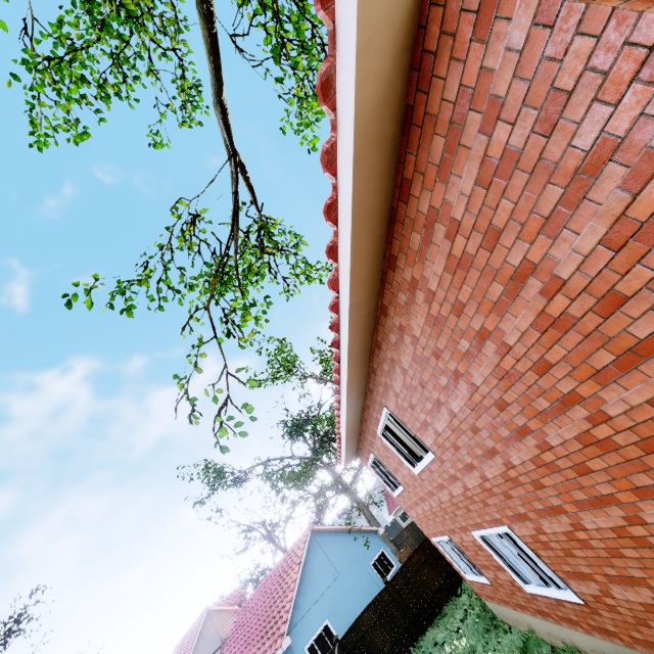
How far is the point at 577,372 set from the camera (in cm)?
297

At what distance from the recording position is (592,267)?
2379mm

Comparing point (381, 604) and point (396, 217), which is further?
point (381, 604)

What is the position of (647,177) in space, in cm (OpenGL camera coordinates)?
(185, 86, -188)

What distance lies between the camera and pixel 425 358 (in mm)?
4840

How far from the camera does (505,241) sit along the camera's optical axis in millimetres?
2797

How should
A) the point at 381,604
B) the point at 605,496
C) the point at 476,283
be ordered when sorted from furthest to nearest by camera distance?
the point at 381,604 > the point at 605,496 > the point at 476,283

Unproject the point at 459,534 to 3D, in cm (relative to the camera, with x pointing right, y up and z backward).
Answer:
(338, -531, -835)

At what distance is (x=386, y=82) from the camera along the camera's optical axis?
2.51m

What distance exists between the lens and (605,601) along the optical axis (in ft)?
15.7

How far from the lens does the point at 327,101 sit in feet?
8.78

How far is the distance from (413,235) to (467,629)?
14.2 metres

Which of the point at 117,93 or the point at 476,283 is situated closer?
the point at 476,283

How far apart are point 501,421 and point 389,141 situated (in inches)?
143

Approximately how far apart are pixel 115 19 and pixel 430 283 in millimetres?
9053

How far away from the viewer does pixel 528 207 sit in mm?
2490

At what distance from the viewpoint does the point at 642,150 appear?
6.03 ft

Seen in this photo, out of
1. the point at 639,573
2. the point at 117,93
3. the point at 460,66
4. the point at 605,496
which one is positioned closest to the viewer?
the point at 460,66

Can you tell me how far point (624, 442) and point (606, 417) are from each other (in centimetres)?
29

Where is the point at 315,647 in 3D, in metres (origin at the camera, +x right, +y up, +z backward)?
(-0.58, -15.92, -16.25)

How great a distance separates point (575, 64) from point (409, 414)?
5649 millimetres

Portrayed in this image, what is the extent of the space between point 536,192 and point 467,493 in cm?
601

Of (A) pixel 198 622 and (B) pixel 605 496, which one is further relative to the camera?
(A) pixel 198 622
